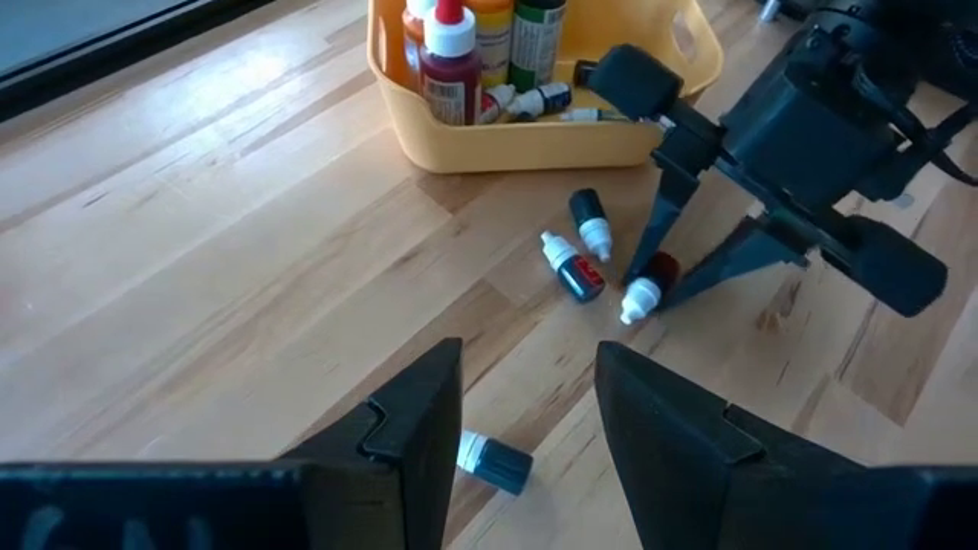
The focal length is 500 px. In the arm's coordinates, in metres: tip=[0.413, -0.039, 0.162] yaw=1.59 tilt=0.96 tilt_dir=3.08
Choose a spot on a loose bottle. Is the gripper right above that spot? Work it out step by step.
Loose bottle: at (495, 460)
Where the gripper would land: (476, 499)
Gap right in the picture ≈ 0.007 m
Gap up in the picture ≈ 0.014 m
Picture right, in the arm's axes = (cos(yaw), sin(yaw)) = (cos(1.59), sin(1.59)) = (-0.019, 1.000)
Picture up, in the arm's axes = (-sin(yaw), cos(yaw)) = (-1.000, -0.019)
Move = gap right * picture right + gap up * picture up = 0.007 * (-0.019, 1.000) + 0.014 * (-1.000, -0.019) = (-0.014, 0.007) m
New position = tip + move = (0.413, -0.039) + (-0.014, 0.007) = (0.399, -0.032) m
Distance to move = sqrt((-0.014)^2 + 0.007^2) = 0.016 m
Lined up (within 0.02 m)? 0.016 < 0.02, so yes
